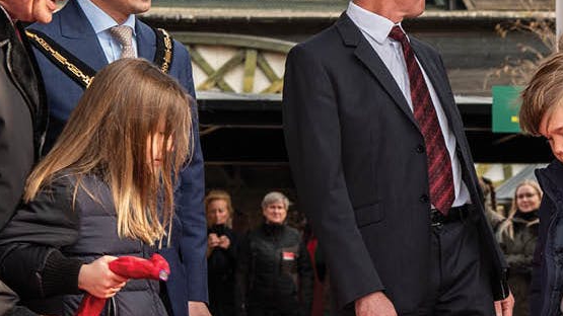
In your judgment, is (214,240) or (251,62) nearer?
(214,240)

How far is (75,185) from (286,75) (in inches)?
58.1

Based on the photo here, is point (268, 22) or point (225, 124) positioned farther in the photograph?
point (268, 22)

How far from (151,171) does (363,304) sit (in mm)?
1168

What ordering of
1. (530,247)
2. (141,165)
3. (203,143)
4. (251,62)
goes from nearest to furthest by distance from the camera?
1. (141,165)
2. (530,247)
3. (203,143)
4. (251,62)

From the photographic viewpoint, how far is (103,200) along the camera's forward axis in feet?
13.5

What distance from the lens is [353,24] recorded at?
5496 millimetres

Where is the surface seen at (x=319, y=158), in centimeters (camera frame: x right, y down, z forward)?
(11, 0, 526)

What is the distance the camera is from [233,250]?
1439 cm

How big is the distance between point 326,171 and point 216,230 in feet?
30.8

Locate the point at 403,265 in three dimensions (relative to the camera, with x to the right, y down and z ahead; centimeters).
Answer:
(37, 33, 523)

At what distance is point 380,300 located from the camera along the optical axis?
5.14m

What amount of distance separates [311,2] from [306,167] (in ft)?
80.7

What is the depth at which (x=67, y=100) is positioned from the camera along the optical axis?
4.84 meters

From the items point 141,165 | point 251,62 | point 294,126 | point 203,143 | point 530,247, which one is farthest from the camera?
point 251,62

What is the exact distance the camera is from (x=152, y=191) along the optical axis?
4195 millimetres

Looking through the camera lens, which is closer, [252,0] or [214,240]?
[214,240]

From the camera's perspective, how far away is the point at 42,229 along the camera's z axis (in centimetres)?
404

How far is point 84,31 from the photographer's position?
5118 mm

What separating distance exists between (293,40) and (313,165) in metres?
24.2

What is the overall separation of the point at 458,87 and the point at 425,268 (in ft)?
81.2

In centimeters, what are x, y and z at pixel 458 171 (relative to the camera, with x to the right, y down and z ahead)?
(56, 4, 543)

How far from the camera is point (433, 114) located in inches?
215
